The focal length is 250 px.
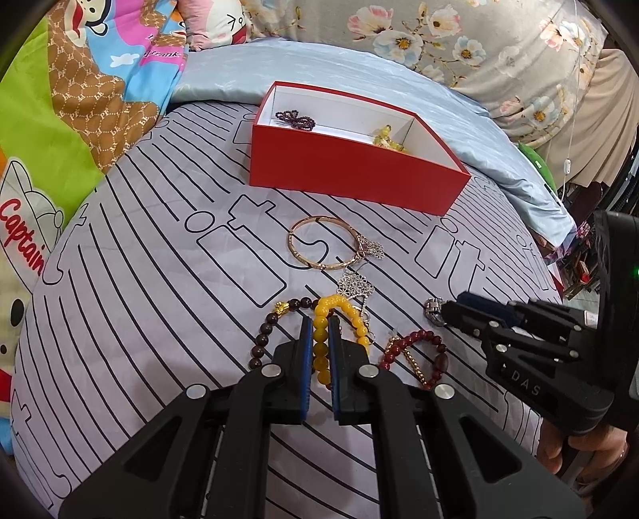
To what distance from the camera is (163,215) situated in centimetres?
18.1

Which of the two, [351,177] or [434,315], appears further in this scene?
[351,177]

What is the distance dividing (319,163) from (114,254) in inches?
7.68

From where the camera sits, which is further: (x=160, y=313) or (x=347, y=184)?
(x=347, y=184)

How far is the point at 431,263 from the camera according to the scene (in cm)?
22.0

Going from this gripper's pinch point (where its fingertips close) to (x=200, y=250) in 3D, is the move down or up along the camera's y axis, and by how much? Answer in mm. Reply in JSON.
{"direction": "up", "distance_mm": 41}

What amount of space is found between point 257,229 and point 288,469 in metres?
0.177

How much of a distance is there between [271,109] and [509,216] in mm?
430

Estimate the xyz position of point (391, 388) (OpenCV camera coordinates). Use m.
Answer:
(0.022, 0.038, 0.064)

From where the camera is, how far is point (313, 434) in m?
0.119

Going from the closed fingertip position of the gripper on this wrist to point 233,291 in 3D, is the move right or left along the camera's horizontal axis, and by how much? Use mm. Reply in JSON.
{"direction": "left", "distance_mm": 59}

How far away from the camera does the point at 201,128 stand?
0.275 m

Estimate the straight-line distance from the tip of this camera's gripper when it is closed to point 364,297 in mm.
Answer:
63

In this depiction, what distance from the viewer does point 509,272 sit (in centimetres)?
24.5

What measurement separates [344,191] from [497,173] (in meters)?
0.430

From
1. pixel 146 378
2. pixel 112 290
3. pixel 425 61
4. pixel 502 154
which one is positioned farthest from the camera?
pixel 425 61

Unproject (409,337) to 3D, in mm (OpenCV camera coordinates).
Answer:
(67, 58, 166)

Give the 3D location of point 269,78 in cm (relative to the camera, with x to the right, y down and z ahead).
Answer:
(-9.3, -33.8, 36.1)

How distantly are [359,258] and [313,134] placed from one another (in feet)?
0.364

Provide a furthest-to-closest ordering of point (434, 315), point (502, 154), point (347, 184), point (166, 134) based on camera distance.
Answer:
point (502, 154)
point (166, 134)
point (347, 184)
point (434, 315)

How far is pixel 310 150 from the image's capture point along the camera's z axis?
197 mm

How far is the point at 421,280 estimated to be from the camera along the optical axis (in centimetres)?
20.5

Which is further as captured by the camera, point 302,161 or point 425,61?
point 425,61

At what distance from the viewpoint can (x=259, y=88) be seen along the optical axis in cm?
32.2

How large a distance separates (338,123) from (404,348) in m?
0.330

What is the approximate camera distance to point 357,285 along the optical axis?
0.615 ft

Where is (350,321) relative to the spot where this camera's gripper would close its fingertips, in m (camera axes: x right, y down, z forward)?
(0.019, 0.004, 0.018)
